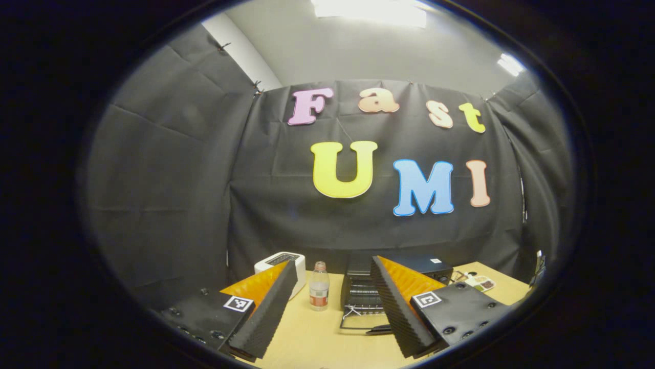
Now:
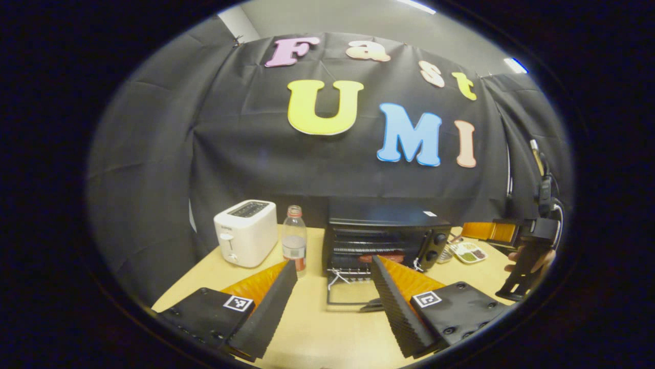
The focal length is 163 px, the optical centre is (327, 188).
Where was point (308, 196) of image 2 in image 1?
[333, 249]
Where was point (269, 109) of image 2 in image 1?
[297, 173]
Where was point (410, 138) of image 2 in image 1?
[423, 191]
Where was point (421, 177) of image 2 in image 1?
[436, 224]
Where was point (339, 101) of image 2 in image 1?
[356, 164]
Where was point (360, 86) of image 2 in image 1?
[374, 146]
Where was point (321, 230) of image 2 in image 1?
[341, 276]
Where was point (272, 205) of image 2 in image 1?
[302, 257]
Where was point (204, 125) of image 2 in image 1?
[239, 182]
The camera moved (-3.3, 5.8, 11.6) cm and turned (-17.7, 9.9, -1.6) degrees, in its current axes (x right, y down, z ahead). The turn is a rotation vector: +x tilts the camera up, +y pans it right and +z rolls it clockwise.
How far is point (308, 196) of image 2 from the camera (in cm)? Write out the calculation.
Same point in image 1: (333, 249)
Lens distortion: too large to triangulate
Depth: about 74.7 cm
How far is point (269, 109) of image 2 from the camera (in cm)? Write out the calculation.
Same point in image 1: (297, 173)
Lens distortion: too large to triangulate
Depth: about 65.1 cm
